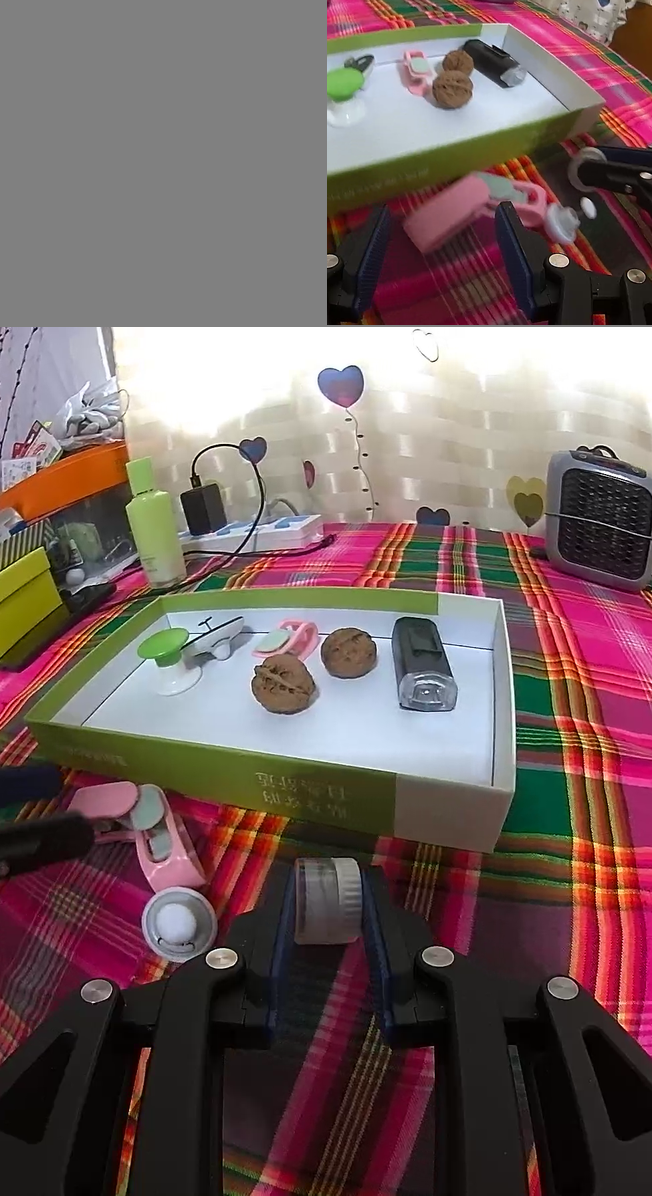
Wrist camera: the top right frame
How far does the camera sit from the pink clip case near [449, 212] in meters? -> Approx. 0.129 m
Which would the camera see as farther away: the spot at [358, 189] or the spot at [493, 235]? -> The spot at [493, 235]
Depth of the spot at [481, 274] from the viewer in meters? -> Approx. 0.135 m
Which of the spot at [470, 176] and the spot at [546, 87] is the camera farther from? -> The spot at [546, 87]
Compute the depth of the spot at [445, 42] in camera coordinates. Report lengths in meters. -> Approx. 0.247 m
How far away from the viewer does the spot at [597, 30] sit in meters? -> Approx. 0.872 m
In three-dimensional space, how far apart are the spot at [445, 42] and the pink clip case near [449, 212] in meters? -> Approx. 0.187 m
